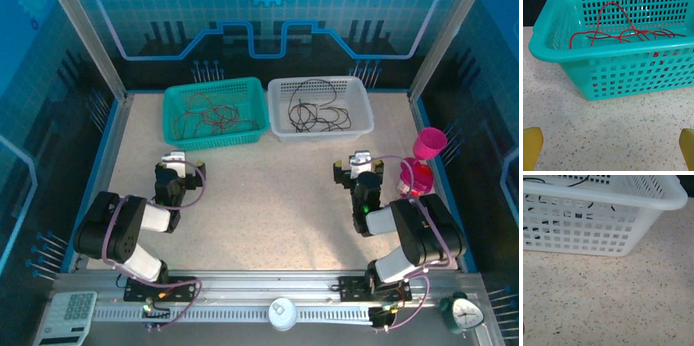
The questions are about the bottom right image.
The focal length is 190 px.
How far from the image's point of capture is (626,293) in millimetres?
220

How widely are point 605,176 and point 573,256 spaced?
205mm

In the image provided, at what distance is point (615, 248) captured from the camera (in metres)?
0.232

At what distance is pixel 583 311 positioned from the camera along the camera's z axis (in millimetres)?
196

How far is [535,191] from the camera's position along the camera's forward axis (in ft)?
0.475

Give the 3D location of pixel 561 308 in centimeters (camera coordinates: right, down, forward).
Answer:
(-4.6, 4.7, 19.4)

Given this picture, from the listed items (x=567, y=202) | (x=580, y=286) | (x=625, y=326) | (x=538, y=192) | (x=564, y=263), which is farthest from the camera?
(x=564, y=263)

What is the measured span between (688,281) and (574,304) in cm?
14.9

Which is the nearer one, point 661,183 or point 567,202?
point 567,202

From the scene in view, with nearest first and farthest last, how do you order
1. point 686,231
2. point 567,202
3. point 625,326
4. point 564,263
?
1. point 567,202
2. point 625,326
3. point 564,263
4. point 686,231

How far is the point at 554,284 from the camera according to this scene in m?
0.214

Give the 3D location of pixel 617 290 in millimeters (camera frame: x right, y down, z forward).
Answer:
(10, 34, 221)

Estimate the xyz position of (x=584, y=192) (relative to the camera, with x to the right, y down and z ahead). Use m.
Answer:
(-0.019, -0.054, 0.152)

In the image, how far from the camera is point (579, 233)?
214mm

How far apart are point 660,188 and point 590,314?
0.159 metres

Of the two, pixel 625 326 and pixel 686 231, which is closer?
pixel 625 326

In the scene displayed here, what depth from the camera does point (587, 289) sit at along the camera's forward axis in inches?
8.50

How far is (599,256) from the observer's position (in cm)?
25.6

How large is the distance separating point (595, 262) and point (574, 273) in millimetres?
33

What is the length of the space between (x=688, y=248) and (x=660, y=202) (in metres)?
0.166

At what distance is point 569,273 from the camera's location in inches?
8.96

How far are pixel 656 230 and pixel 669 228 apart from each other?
0.027 m

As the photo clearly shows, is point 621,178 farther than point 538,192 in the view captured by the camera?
Yes
